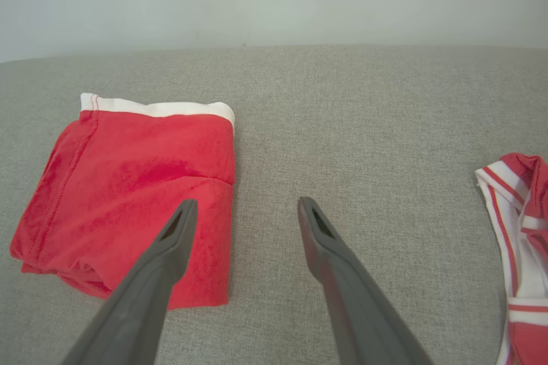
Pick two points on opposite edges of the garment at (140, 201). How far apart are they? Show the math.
Physical size ≈ 15.7 cm
Edge pixels: (34, 194), (231, 208)
Size in pixels = √((231 − 34)² + (208 − 194)²) = 197 px
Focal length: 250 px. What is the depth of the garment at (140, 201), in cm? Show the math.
Distance = focal length × physical size / size in pixels = 250 × 15.7 / 197 = 19.9 cm
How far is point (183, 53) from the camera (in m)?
0.35
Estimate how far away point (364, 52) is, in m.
0.30
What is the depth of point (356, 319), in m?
0.06
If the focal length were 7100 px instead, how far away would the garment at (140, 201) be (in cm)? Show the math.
Distance = focal length × physical size / size in pixels = 7100 × 15.7 / 197 = 565.8 cm
